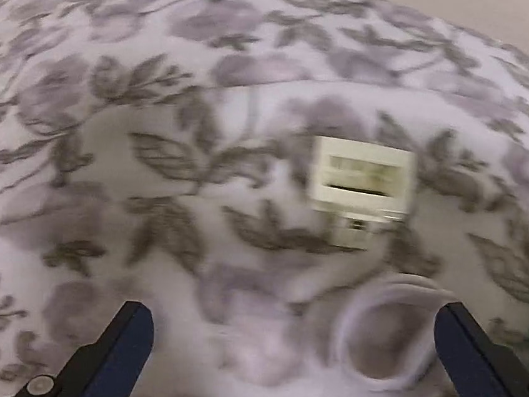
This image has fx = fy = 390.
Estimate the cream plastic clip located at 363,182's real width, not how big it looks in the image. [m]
0.052 meters.
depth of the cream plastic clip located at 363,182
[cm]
19.0 centimeters.
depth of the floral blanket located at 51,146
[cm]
21.2 centimeters.
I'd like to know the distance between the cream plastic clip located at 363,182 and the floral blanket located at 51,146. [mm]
194 millimeters.
